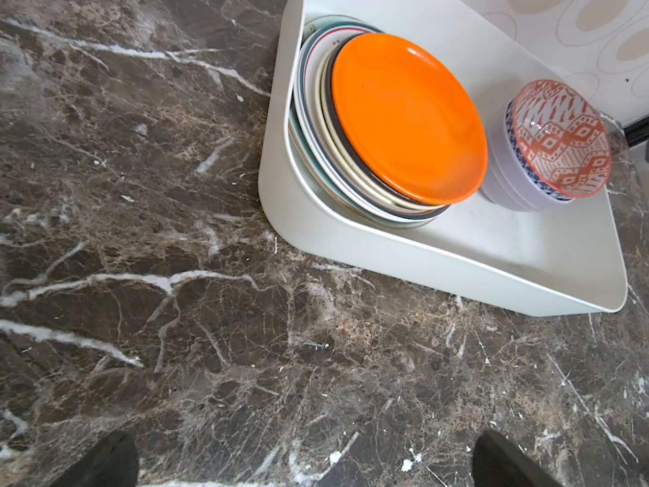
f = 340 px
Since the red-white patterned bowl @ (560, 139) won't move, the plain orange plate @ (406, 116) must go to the right in the image to meet it.
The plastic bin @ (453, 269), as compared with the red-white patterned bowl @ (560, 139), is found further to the left in the image.
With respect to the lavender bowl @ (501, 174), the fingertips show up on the left side of the frame.
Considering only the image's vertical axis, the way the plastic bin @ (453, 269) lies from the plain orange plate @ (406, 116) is down.
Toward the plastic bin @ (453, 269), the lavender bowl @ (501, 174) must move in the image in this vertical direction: down.
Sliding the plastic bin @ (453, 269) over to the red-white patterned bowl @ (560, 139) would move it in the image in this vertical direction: up.
